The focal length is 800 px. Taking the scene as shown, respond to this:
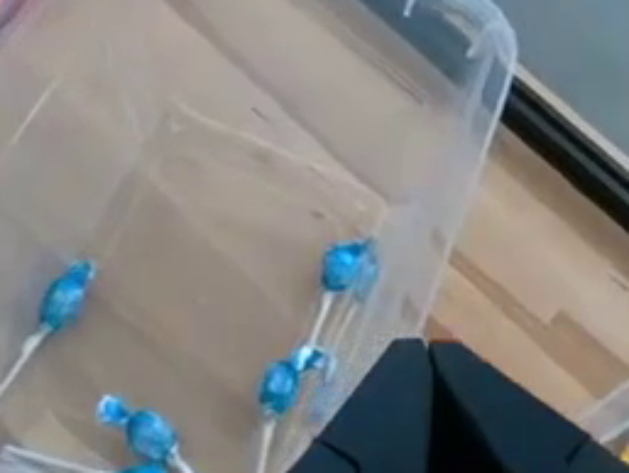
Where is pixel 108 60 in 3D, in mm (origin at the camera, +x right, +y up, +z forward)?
(-120, 103, 474)

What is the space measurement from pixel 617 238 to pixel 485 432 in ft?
1.395

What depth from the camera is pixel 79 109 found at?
45.9 centimetres

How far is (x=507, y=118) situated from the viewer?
487mm

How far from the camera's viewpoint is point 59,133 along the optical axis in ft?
1.479

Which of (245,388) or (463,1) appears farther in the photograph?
(245,388)

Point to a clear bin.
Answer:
(405, 3)

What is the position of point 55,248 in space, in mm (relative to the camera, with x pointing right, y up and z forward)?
(-134, -6, 423)

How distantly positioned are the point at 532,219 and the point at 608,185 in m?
0.050

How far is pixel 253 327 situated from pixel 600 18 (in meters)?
1.542

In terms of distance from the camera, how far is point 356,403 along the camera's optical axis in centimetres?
8.3

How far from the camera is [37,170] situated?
0.440m

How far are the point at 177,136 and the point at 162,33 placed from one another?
0.236ft

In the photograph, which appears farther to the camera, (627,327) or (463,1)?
(627,327)

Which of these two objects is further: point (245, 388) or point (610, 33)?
point (610, 33)

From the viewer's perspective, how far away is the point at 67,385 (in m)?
0.395

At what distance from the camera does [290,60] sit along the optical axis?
491 mm

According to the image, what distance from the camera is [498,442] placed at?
73 millimetres
